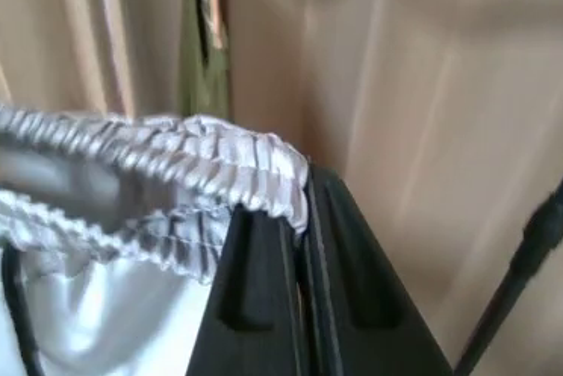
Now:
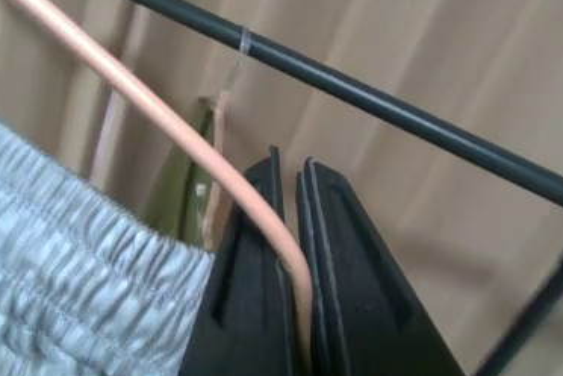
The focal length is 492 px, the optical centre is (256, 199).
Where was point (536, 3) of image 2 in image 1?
out of view
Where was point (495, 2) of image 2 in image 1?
out of view
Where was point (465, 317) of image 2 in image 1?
[558, 63]
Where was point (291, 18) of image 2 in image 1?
out of view
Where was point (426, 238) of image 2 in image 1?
out of view
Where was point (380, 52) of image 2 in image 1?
out of view
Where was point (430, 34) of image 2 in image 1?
out of view
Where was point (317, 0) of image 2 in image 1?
out of view
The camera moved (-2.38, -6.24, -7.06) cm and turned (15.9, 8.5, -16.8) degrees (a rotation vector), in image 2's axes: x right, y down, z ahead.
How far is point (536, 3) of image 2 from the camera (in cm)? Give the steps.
Same point in image 1: out of view, so can't triangulate
Depth ≈ 45.7 cm
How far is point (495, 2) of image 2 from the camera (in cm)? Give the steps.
Same point in image 1: out of view, so can't triangulate
Depth ≈ 46.6 cm
